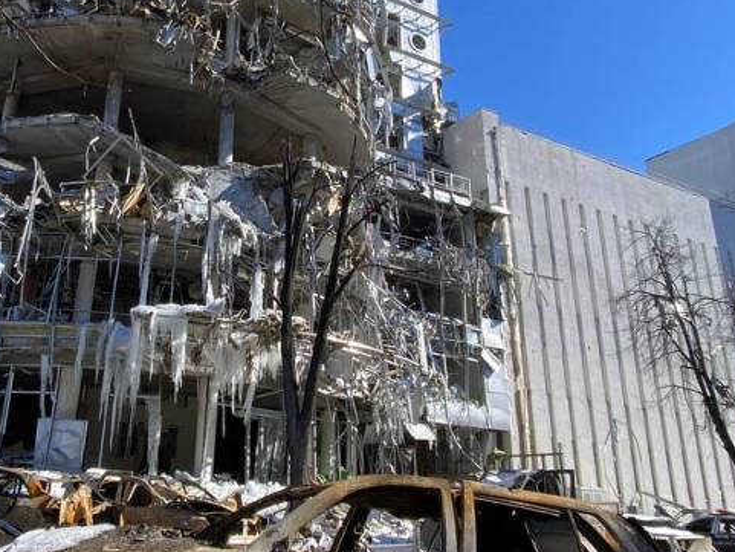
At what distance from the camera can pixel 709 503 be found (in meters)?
33.6

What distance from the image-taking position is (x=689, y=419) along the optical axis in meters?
34.9

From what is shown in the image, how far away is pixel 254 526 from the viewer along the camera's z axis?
530 cm

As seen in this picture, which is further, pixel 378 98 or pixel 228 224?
pixel 378 98

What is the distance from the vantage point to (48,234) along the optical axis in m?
20.7

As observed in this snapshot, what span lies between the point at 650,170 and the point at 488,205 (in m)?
22.1

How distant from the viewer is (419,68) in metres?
37.0

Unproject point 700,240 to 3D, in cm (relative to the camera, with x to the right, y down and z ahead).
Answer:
(1592, -179, 3989)

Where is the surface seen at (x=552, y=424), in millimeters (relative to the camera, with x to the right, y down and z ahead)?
(6824, 5683, 30341)

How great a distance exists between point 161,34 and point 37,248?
24.2 feet

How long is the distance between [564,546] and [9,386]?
1730 centimetres

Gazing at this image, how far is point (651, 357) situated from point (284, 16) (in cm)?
2050

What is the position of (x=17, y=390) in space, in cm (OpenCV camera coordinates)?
(-980, 321, 1937)

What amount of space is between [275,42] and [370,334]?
34.7ft

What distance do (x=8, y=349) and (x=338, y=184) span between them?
10437 mm

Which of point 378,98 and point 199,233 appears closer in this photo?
point 199,233

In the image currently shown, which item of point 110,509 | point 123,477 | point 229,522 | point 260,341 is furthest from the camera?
point 260,341

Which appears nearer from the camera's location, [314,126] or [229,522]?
[229,522]

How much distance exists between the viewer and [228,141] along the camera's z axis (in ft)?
75.9

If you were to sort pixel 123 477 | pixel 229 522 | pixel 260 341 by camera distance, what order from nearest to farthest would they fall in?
pixel 229 522, pixel 123 477, pixel 260 341

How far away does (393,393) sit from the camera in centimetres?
2151

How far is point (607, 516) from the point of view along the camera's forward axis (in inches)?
199

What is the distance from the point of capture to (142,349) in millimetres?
17904
